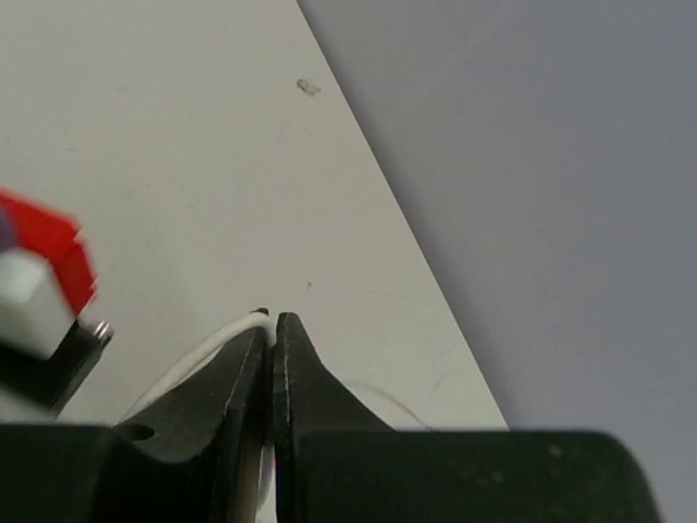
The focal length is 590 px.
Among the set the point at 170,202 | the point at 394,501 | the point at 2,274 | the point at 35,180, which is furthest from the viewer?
the point at 170,202

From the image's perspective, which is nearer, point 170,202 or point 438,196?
point 170,202

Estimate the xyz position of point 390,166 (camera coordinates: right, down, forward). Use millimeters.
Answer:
(50, -117, 731)

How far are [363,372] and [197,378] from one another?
1.626ft

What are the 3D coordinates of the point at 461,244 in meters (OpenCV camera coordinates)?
(0.126, -0.019, 0.672)

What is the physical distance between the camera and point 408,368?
2.018ft

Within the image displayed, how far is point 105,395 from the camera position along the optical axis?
1.450 ft

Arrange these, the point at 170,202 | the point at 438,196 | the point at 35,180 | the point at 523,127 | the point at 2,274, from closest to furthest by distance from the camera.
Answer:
1. the point at 2,274
2. the point at 35,180
3. the point at 170,202
4. the point at 523,127
5. the point at 438,196

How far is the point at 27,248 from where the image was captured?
71 mm

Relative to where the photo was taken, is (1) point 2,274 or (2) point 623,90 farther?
(2) point 623,90

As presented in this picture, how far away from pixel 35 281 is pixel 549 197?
565 mm

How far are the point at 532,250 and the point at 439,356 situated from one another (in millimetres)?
148

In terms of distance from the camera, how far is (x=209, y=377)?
0.097 metres

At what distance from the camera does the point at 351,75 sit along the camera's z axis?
2.444 feet

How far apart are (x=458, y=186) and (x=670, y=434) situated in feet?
1.022

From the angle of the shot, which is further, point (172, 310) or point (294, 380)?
point (172, 310)

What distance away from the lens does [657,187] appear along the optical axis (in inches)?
19.93

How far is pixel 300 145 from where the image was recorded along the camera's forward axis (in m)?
0.667

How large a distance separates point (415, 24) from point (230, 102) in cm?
22.3

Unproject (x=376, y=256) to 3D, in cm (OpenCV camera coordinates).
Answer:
(3.0, -0.6, 65.6)

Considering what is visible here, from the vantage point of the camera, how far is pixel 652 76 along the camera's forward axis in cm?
49.2

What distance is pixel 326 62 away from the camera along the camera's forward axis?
75.5 centimetres

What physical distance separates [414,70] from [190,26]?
26.1 centimetres
